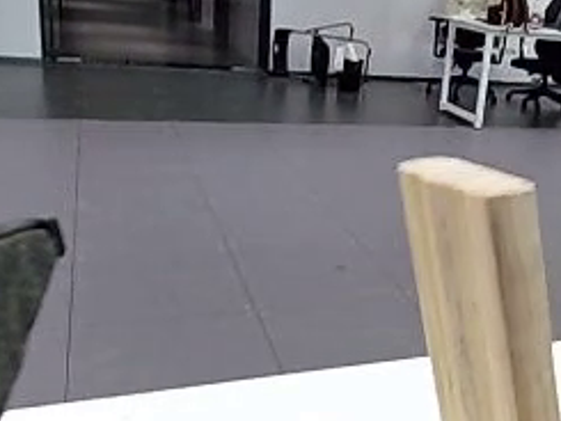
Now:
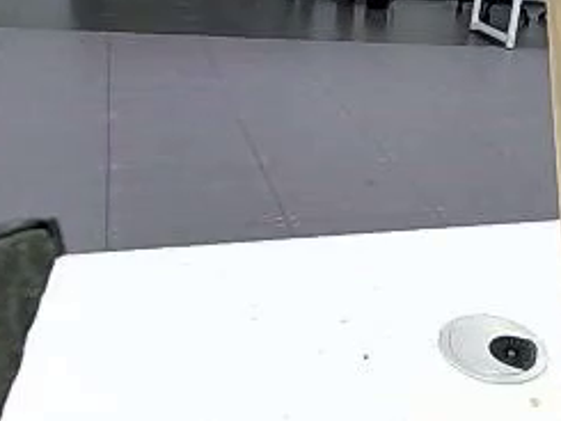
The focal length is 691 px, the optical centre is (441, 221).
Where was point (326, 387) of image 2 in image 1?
out of view
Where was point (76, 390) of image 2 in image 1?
out of view
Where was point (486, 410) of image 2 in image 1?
out of view
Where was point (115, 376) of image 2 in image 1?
out of view
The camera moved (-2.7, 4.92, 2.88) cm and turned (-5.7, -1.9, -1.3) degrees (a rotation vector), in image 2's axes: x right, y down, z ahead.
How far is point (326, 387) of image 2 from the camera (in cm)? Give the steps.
Match in image 1: out of view, so can't triangulate
Depth ≈ 32.6 cm
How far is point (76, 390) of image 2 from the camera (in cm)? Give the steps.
Match in image 1: out of view, so can't triangulate
Depth ≈ 30.2 cm
